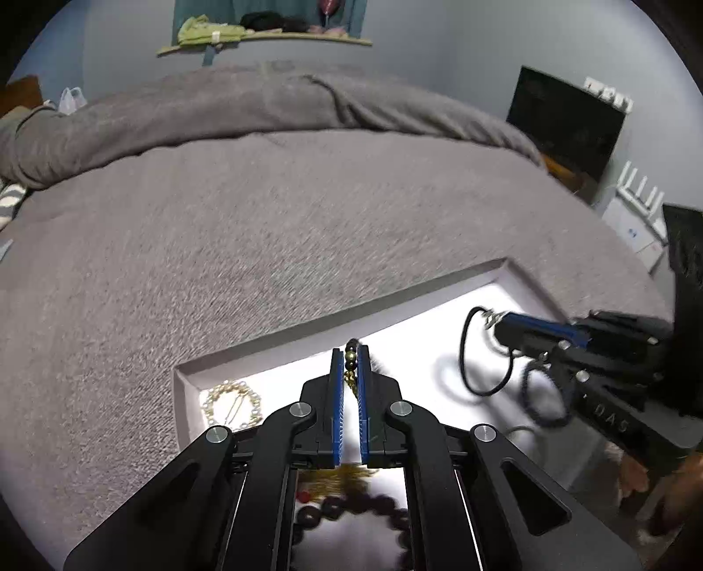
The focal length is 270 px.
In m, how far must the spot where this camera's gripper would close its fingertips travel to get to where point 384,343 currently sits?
0.071

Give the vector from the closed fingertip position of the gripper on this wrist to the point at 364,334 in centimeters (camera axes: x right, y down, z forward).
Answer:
(1.0, -0.3, 6.5)

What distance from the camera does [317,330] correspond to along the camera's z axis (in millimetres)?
172

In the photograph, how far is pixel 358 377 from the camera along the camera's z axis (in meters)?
0.101

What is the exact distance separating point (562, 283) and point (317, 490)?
34.5cm

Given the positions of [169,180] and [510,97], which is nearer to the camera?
[169,180]

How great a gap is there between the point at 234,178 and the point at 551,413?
1.520ft

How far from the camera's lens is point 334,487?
0.125 m

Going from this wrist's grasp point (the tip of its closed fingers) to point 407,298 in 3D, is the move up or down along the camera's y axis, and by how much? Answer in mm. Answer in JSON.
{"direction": "up", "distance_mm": 29}

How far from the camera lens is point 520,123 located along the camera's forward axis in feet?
3.826

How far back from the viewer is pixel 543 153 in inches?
43.32

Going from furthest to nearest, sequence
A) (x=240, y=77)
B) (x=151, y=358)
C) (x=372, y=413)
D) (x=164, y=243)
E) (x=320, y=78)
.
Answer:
(x=240, y=77), (x=320, y=78), (x=164, y=243), (x=151, y=358), (x=372, y=413)

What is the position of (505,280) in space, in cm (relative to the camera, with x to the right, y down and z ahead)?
(15.4, -1.0, 23.9)

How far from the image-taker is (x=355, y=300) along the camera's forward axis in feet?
0.735

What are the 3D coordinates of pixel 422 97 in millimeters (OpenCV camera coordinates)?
(190, -522, 580)

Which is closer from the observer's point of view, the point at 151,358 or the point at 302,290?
the point at 151,358

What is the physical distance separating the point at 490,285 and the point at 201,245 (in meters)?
0.297

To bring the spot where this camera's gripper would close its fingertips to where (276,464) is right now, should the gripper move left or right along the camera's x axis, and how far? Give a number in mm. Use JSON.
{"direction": "left", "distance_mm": 18}

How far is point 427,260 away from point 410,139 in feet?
1.424

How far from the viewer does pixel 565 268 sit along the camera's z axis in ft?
0.965

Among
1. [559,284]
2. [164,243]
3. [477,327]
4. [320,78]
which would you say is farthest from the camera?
[320,78]

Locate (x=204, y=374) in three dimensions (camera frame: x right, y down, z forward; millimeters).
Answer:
(-93, 53, 147)

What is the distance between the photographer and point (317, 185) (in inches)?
13.66

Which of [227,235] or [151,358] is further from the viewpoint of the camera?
[227,235]

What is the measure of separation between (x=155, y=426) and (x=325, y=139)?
537 mm

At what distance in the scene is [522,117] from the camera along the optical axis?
114.1 centimetres

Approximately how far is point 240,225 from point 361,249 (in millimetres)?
135
